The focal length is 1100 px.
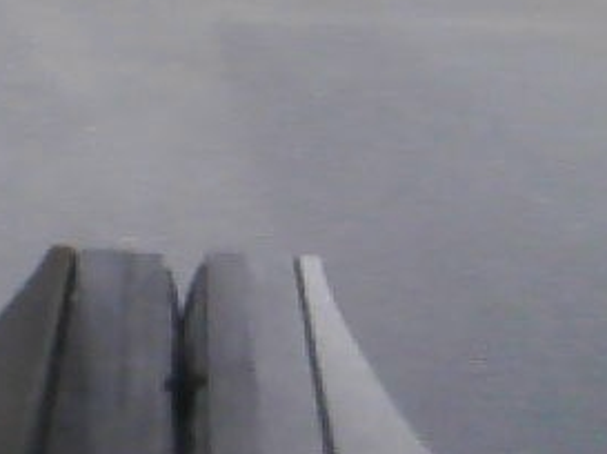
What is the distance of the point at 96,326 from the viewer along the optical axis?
0.107 metres

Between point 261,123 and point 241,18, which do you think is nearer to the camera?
point 261,123

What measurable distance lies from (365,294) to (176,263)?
6.5cm

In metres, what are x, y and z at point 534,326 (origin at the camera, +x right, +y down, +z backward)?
(0.074, 0.031, -0.378)

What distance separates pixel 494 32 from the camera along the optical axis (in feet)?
2.071

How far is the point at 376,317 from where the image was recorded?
0.370 meters

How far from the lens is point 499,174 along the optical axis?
47.1 cm

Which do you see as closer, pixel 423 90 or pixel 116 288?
pixel 116 288

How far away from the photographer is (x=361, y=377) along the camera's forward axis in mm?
104

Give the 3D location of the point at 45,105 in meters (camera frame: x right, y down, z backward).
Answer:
(-0.115, -0.053, -0.480)

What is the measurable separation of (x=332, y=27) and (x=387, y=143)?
148mm

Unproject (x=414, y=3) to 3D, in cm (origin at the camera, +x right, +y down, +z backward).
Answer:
(6.7, -13.4, -66.3)

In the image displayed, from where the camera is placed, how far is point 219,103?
1.655ft

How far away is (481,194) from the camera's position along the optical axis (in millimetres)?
455

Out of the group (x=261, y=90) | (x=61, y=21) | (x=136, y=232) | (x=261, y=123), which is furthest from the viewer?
(x=61, y=21)

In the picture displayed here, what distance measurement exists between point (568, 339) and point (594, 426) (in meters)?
0.041

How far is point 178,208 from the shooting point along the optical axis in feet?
1.358

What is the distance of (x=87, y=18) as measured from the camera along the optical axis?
1.910 feet

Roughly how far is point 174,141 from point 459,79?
17.0cm

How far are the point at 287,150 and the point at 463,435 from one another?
0.585 ft

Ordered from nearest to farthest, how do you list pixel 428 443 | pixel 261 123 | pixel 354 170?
pixel 428 443 → pixel 354 170 → pixel 261 123

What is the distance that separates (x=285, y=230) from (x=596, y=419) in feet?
0.413

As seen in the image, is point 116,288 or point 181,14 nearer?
point 116,288
